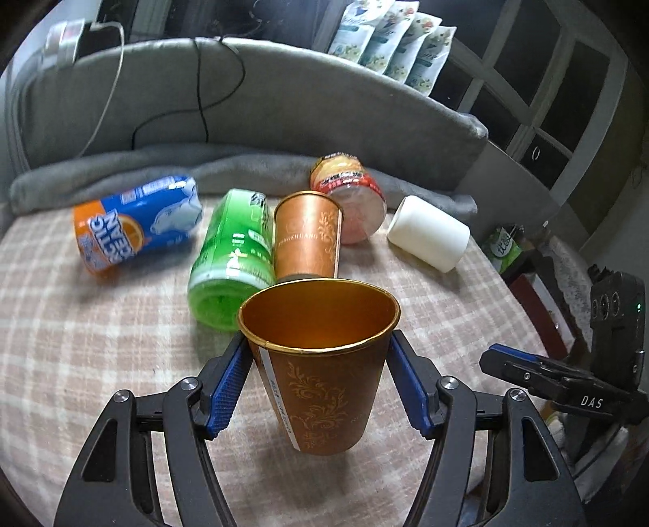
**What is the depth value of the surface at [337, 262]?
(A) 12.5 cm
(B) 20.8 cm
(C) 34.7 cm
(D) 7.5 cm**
B

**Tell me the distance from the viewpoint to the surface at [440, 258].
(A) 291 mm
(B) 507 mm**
A

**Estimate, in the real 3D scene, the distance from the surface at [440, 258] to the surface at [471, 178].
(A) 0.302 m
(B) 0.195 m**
A

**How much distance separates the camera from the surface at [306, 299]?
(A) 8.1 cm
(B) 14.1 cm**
B

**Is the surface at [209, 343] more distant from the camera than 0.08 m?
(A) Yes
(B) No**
A

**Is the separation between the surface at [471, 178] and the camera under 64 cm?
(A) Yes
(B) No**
A

